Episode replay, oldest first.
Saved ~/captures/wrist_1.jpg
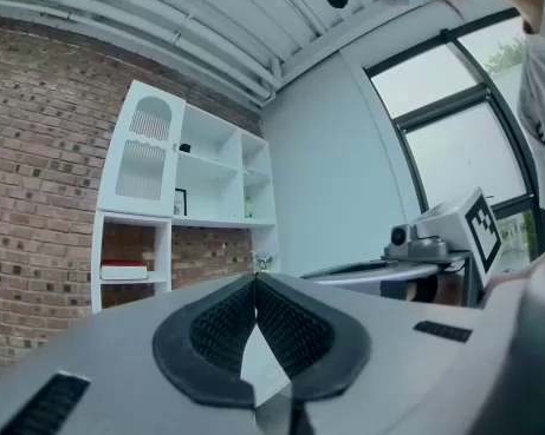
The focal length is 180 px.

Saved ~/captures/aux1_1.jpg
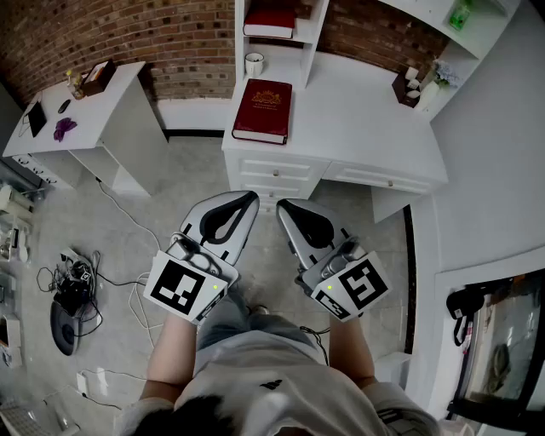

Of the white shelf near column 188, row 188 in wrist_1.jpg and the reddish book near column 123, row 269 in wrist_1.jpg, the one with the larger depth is the white shelf.
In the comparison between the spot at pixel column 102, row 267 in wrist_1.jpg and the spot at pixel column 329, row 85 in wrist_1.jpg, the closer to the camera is the spot at pixel column 102, row 267 in wrist_1.jpg.
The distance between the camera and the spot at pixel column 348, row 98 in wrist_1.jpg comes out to 119.4 centimetres.
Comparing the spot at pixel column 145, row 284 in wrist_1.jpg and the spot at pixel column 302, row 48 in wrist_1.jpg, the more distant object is the spot at pixel column 302, row 48 in wrist_1.jpg.
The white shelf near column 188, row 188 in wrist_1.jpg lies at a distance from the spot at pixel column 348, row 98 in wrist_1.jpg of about 139.5 centimetres.
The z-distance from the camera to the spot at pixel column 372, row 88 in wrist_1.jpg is 107.3 centimetres.
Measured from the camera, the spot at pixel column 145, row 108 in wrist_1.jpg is 60.5 centimetres away.
